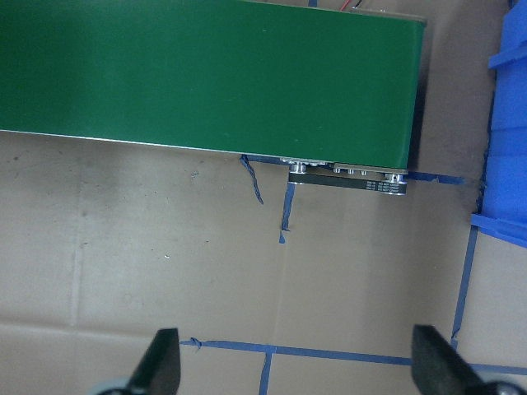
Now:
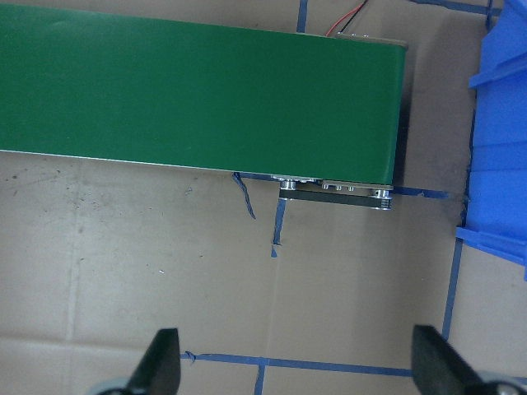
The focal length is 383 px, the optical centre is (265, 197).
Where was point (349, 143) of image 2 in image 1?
[363, 125]
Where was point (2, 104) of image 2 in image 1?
[2, 81]
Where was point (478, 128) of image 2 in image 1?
[497, 111]
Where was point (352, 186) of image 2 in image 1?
[364, 170]
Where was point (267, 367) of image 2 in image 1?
[273, 355]
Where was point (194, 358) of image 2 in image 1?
[200, 345]
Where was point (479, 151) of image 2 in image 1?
[498, 134]
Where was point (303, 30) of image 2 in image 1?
[315, 4]
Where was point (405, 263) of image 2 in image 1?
[417, 251]
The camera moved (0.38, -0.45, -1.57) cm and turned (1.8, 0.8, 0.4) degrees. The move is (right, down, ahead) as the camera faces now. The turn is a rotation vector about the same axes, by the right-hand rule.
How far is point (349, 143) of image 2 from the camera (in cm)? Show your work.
In image 1: (363, 125)
Lens distortion: small
Without the rotation = (363, 125) rotated by (-1.8, -0.8, -0.4) degrees = (356, 137)
Shift in x = 356 - 349 = 7 px, too small to triangulate
Depth by eye: about 41.4 cm
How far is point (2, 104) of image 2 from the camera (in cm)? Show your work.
In image 1: (2, 81)
Lens distortion: small
Without the rotation = (2, 81) rotated by (-1.8, -0.8, -0.4) degrees = (-4, 95)
Shift in y = 95 - 104 = -9 px, too small to triangulate
Depth by eye: about 39.9 cm
